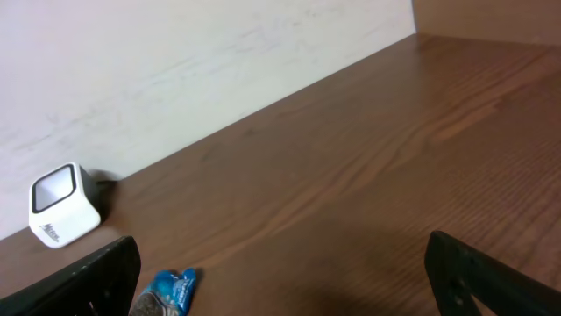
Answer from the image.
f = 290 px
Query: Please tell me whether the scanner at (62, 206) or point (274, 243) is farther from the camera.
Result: The scanner at (62, 206)
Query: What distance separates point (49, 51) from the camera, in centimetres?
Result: ~46.2 centimetres
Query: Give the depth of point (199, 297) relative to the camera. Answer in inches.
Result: ~11.3 inches
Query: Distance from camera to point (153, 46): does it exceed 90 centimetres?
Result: No
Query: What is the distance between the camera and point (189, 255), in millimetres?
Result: ~339 millimetres
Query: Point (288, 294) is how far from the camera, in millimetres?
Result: ~255 millimetres
